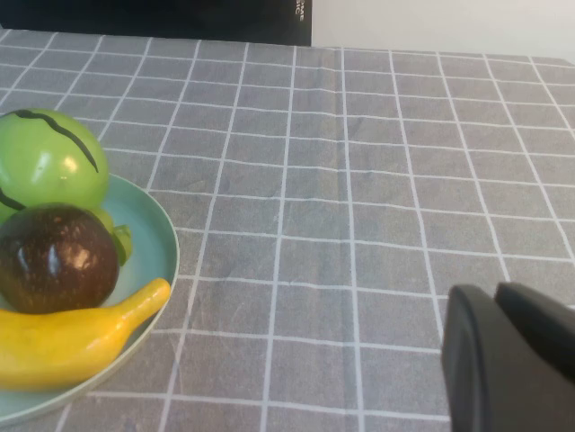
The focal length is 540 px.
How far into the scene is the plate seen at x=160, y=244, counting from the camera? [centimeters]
38.0 cm
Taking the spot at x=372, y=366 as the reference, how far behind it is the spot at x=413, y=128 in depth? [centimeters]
21.9 cm
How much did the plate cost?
The photo can't show that.
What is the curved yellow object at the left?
It looks like a banana, possibly a toy one.
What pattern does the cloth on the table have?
It has a grid of thin white lines on grey.
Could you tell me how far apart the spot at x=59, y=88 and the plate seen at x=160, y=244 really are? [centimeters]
26.3 cm
